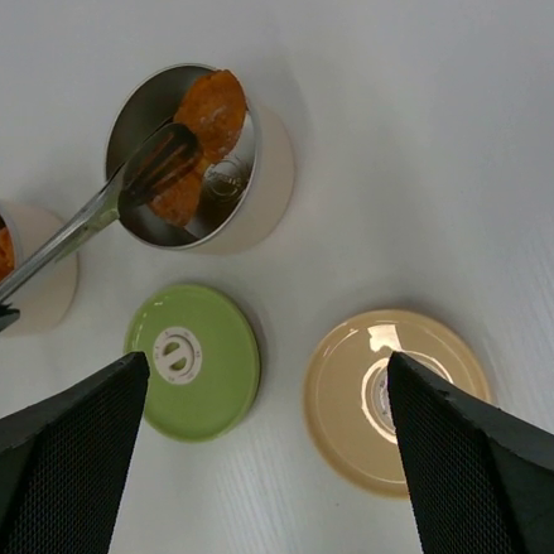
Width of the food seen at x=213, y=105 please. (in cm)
3.6 cm
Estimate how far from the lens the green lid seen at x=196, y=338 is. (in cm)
35.9 cm
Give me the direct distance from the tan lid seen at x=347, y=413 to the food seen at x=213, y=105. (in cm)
20.3 cm
